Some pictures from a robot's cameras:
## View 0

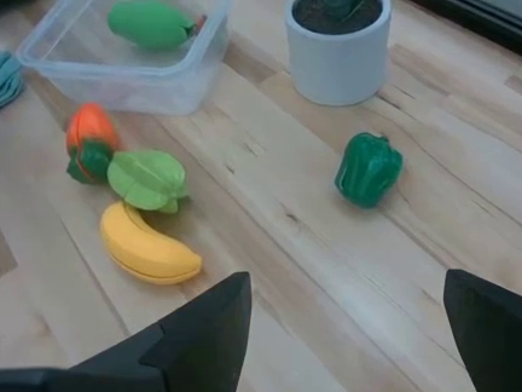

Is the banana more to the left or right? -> left
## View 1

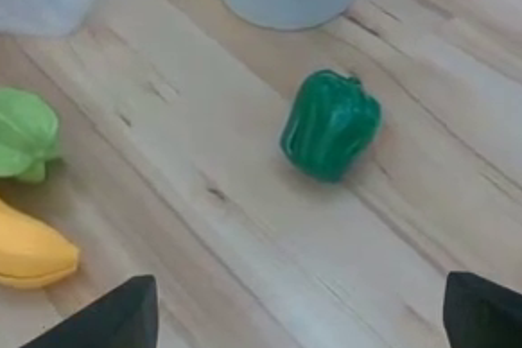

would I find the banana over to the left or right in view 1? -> left
